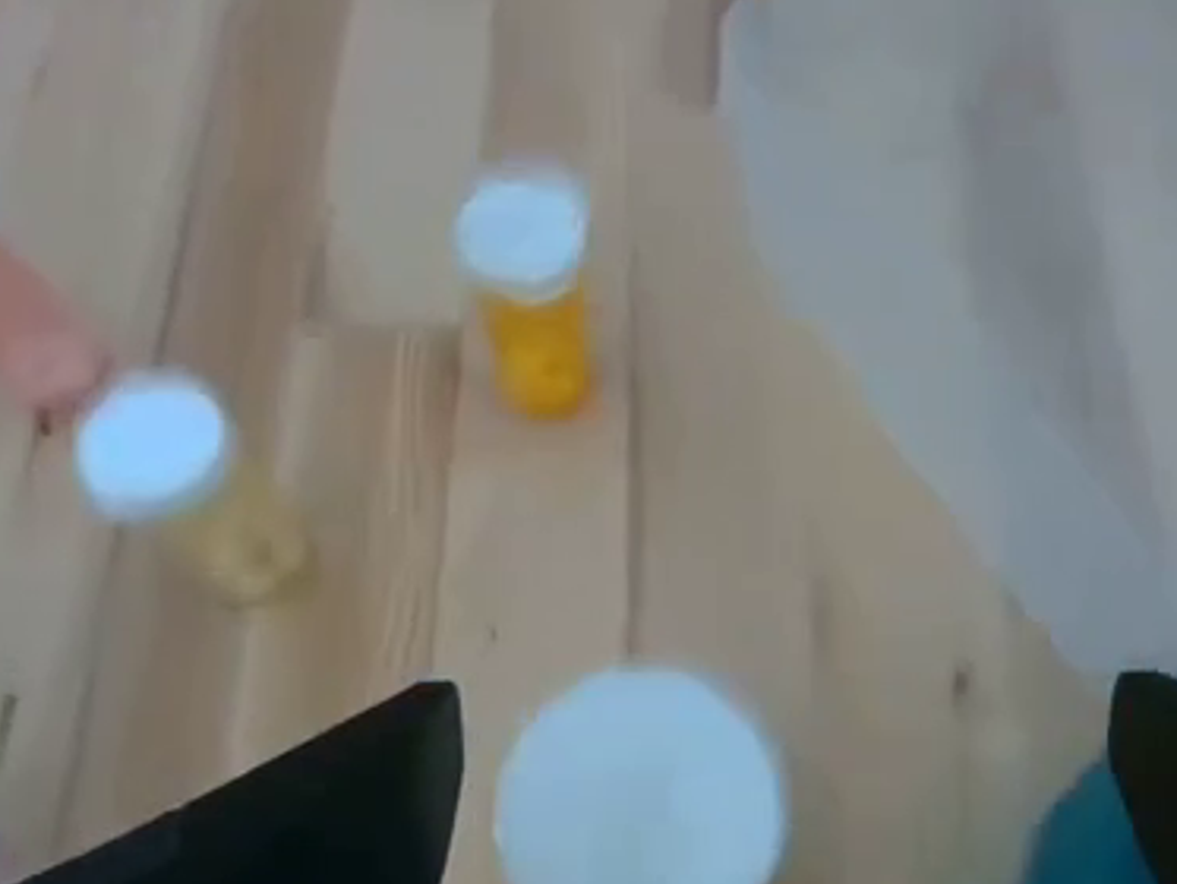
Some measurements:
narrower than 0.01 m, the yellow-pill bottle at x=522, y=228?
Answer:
No.
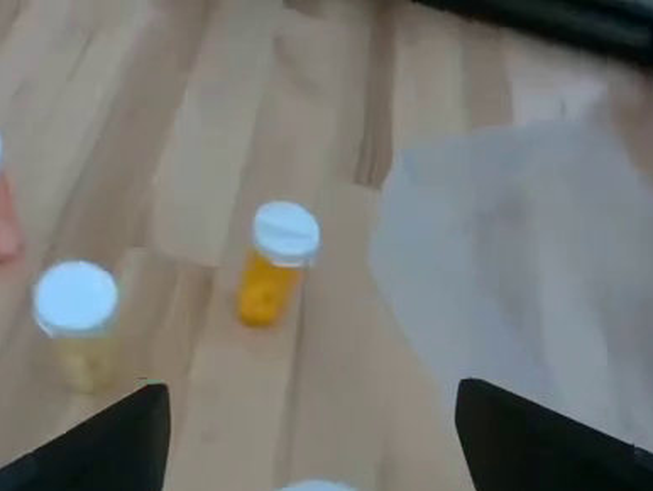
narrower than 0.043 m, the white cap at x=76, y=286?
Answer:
Yes.
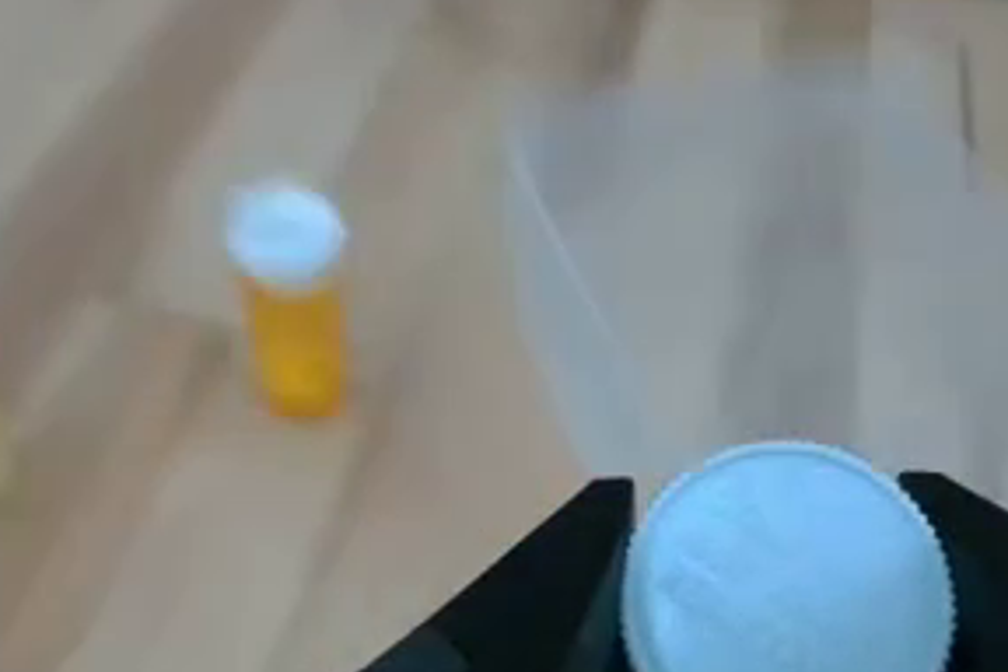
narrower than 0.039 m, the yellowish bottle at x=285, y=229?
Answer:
Yes.
